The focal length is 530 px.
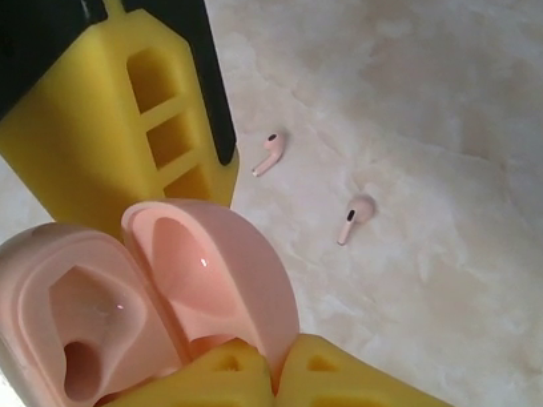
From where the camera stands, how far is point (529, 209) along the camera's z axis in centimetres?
34.3

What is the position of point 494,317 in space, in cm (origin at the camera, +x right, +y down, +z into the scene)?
(13.8, 7.0, 32.8)

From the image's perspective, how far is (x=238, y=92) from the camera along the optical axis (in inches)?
14.66

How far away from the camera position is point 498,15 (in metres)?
0.380

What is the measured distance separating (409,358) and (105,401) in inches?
10.75

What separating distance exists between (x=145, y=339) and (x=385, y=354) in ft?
0.868

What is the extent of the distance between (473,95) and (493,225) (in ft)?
0.308

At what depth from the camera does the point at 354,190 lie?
351mm

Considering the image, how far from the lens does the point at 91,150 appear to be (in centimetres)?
9.2

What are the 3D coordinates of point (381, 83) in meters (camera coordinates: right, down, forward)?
(0.079, -0.086, 0.370)

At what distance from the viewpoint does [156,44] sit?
0.287ft

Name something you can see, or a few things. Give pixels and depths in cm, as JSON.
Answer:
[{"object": "lid", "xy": [208, 270], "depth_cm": 8.4}]

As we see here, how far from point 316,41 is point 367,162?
0.100 m

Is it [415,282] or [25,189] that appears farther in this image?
[25,189]

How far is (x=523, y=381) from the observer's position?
1.044 feet

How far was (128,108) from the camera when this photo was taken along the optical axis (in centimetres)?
8.4

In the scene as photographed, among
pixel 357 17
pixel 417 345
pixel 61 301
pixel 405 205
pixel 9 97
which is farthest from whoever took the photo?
pixel 357 17

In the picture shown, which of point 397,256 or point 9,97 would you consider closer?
point 9,97
